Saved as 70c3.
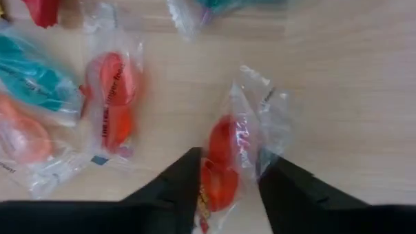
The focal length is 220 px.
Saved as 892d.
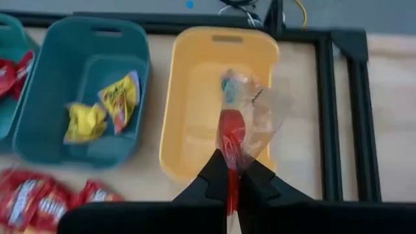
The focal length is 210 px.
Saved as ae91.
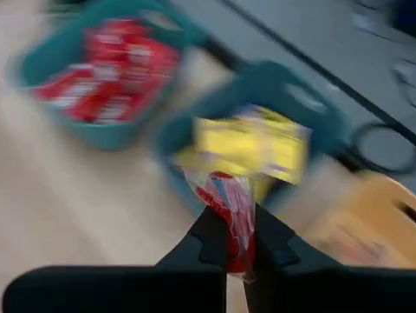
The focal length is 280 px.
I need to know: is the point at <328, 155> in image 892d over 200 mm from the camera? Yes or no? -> yes
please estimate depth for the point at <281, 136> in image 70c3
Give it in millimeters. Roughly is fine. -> 101 mm
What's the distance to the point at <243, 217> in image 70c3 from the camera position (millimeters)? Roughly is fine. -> 118 mm
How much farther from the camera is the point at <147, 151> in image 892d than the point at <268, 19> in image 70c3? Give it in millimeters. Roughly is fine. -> 242 mm
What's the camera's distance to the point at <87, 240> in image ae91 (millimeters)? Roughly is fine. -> 306 mm
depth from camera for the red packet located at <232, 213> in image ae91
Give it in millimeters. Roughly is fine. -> 88 mm
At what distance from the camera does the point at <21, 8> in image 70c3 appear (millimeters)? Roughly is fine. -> 98 mm
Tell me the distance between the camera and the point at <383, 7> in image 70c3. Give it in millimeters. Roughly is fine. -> 86 mm
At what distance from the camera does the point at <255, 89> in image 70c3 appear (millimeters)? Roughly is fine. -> 97 mm
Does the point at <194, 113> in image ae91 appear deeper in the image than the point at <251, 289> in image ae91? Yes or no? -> yes
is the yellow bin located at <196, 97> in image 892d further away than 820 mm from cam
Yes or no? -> no
